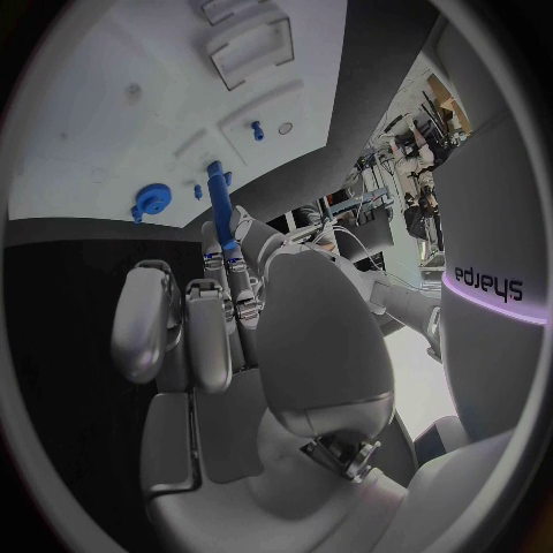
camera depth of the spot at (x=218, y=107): 12.9 cm
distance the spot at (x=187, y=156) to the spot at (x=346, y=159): 39.5 cm
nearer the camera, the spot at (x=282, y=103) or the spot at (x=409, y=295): the spot at (x=282, y=103)
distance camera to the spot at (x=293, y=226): 156.5 cm
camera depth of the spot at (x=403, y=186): 198.9 cm
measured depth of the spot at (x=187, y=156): 16.9 cm
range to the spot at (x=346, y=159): 35.7 cm
